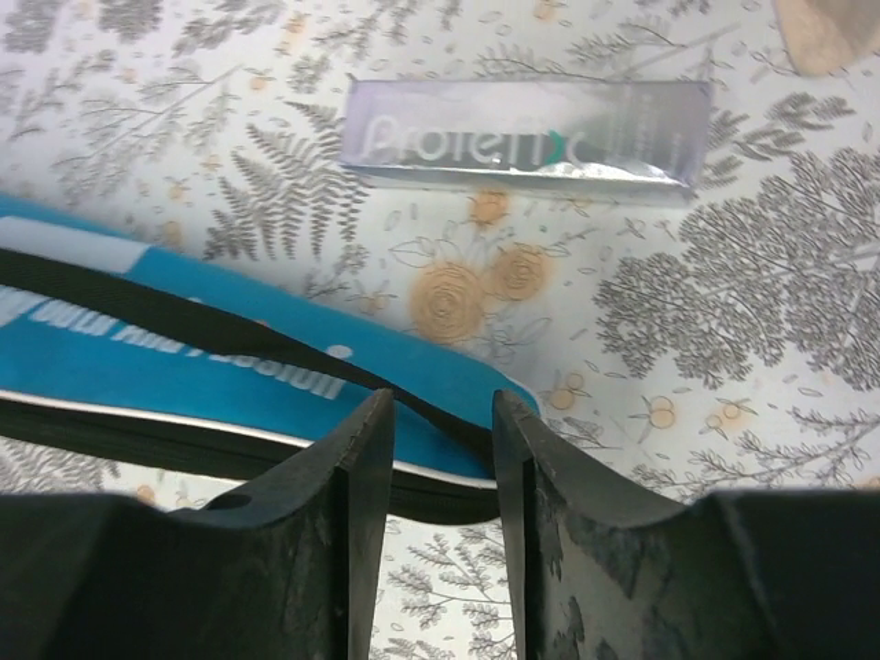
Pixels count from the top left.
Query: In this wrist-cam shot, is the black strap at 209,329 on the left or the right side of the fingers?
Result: left
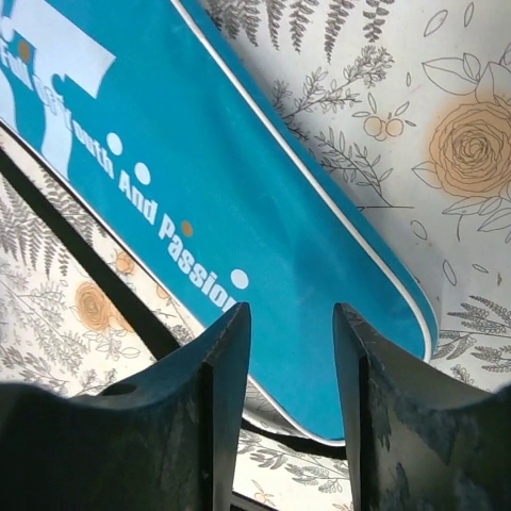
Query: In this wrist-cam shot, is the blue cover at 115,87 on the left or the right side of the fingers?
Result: left
